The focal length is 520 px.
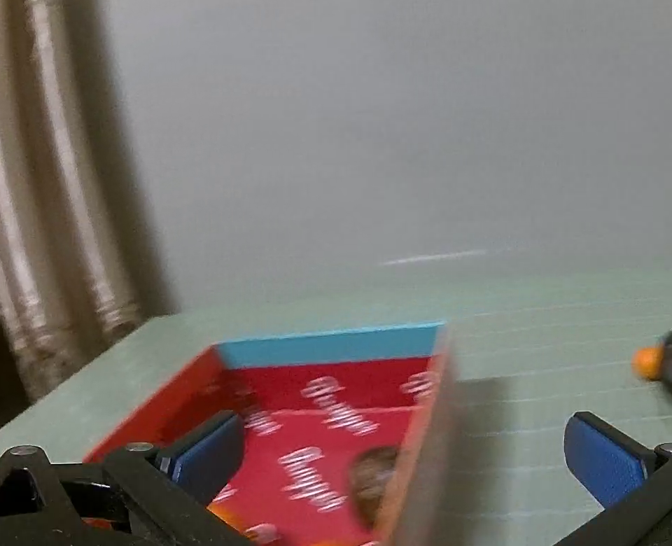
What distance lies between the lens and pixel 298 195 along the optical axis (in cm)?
62.4

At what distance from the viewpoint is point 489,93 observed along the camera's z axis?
0.504 m

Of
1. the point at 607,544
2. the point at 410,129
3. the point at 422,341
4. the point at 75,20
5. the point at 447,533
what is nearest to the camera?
the point at 607,544

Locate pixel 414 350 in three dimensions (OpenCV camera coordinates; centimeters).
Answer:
(4.6, 4.6, 31.0)

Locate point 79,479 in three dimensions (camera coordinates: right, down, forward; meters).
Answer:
(-0.050, 0.038, 0.085)

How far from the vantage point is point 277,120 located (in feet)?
1.988

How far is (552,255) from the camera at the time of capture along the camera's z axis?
526 millimetres

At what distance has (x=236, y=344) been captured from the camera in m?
0.356

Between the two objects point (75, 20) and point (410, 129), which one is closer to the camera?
point (410, 129)

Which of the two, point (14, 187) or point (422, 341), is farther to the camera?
point (14, 187)

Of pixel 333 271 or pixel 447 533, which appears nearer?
pixel 447 533

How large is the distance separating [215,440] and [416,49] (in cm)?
50.2

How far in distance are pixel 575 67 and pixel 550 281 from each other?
22.0 cm

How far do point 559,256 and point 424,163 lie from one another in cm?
17.7

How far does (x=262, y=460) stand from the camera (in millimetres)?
305

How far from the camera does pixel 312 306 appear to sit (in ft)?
1.915

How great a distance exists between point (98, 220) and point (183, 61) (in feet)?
0.803

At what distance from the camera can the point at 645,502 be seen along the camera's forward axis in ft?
0.220

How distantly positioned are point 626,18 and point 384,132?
0.951 feet

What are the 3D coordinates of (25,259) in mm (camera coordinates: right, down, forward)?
(-432, -22, 635)

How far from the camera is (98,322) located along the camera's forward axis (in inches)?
28.21

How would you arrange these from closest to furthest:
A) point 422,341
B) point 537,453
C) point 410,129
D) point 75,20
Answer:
1. point 537,453
2. point 422,341
3. point 410,129
4. point 75,20

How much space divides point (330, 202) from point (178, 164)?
0.230 metres
